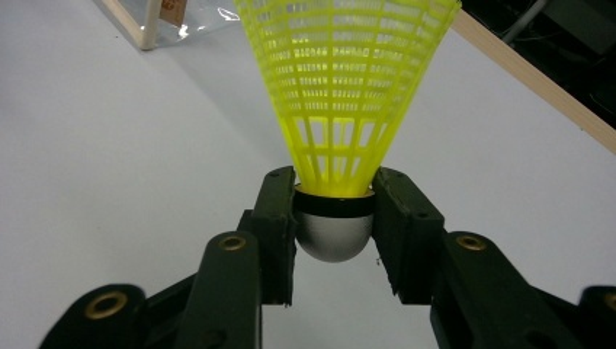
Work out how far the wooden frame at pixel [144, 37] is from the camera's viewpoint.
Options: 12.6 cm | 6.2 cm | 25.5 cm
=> 25.5 cm
